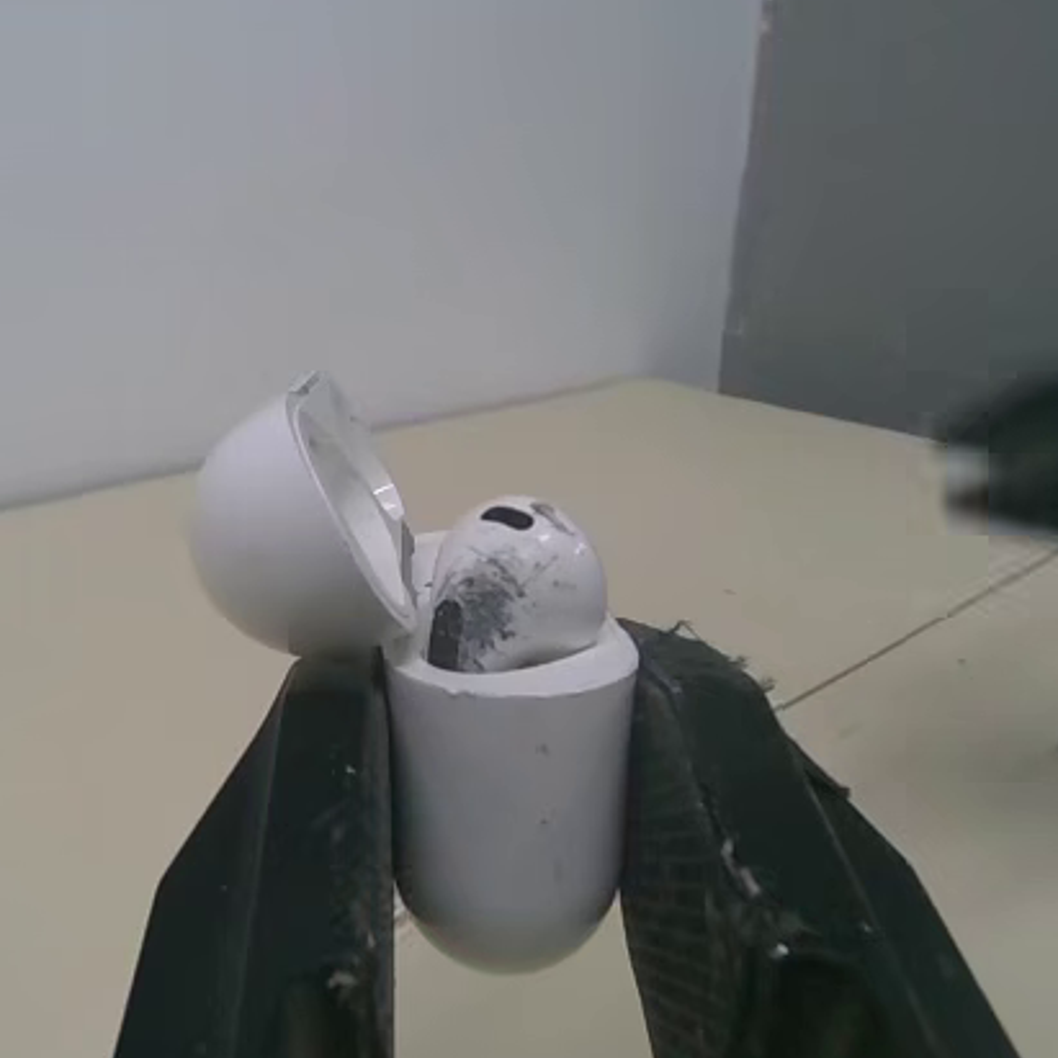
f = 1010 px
- the earbud at <518, 595> grip opening: 1.3 cm
- the lid width: 1.8 cm
